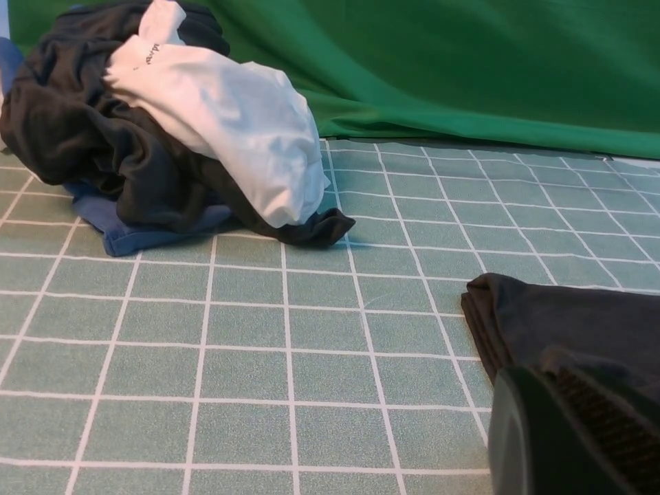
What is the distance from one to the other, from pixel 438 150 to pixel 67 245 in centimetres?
36.2

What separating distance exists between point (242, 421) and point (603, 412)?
0.224m

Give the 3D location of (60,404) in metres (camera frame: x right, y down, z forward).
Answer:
(-0.128, 0.074, 0.290)

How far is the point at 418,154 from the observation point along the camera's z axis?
60.0 centimetres

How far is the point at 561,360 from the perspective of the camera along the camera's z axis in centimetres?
35.0

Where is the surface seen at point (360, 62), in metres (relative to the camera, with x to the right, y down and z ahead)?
(0.030, -0.185, 0.627)

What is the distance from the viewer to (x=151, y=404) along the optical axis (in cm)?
29.8

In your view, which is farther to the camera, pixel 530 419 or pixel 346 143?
pixel 346 143

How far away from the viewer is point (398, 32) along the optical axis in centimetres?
61.3

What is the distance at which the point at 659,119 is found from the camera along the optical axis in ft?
2.196

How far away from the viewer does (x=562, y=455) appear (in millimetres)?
88

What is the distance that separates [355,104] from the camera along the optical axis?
24.58 inches

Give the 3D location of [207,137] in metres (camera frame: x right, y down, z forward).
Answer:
(-0.078, -0.070, 0.393)

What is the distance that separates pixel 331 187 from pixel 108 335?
0.792ft

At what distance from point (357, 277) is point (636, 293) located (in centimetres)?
19.0

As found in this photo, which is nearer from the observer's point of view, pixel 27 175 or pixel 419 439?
pixel 419 439

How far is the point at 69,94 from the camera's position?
390mm

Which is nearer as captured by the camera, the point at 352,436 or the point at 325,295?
the point at 352,436

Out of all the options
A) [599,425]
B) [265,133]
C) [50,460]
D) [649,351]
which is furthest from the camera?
[265,133]

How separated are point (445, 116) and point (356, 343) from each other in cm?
35.3

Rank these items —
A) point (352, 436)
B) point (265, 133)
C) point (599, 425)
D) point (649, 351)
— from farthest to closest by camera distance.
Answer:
point (265, 133) → point (649, 351) → point (352, 436) → point (599, 425)

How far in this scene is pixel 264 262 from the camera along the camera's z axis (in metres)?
0.411

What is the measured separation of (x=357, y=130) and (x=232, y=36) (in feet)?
0.507
